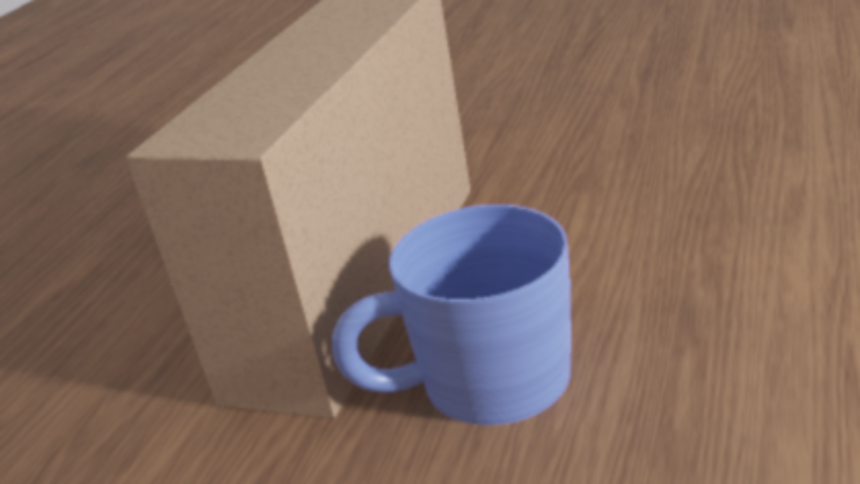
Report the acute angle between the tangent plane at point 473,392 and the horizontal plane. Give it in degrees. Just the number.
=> 85
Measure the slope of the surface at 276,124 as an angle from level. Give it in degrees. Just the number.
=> 1
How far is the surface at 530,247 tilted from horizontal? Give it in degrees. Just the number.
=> 87
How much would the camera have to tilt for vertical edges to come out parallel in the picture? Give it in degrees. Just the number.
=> 31
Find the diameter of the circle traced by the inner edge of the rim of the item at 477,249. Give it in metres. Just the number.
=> 0.074
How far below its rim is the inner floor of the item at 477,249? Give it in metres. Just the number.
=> 0.067
